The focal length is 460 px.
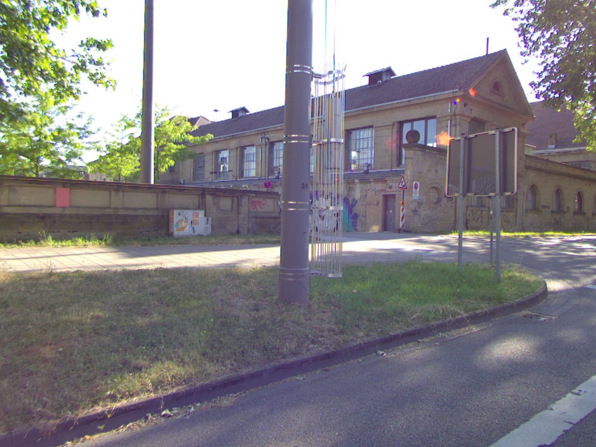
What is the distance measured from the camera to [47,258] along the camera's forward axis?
9101 millimetres

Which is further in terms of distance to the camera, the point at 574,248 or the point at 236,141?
the point at 236,141

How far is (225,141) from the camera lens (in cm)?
4444

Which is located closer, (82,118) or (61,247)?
(61,247)

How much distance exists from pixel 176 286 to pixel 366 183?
2049 centimetres

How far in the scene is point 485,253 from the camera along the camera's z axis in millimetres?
14156

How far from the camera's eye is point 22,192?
38.5 ft

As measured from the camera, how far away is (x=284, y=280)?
6.42 metres

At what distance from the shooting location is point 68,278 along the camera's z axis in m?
7.14

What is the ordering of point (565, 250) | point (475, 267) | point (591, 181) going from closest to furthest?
point (475, 267) < point (565, 250) < point (591, 181)

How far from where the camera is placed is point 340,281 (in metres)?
7.74

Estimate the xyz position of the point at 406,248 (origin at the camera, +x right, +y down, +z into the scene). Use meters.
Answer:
(3.34, 0.74, 14.22)

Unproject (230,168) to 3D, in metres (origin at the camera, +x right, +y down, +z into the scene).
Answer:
(-6.58, -5.08, 43.79)

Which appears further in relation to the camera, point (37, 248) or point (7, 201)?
point (7, 201)

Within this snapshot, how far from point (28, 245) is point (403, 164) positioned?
2324 cm

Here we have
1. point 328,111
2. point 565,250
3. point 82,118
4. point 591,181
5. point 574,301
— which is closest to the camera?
point 328,111

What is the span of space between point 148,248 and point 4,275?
4.33 meters

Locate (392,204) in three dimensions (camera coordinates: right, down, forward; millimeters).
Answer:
(5187, -995, 25462)

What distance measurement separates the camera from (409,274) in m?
8.84

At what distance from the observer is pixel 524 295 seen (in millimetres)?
7753

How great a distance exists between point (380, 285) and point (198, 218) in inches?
345

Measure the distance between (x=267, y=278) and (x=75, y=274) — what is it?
327 centimetres

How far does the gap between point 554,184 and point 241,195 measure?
99.6ft
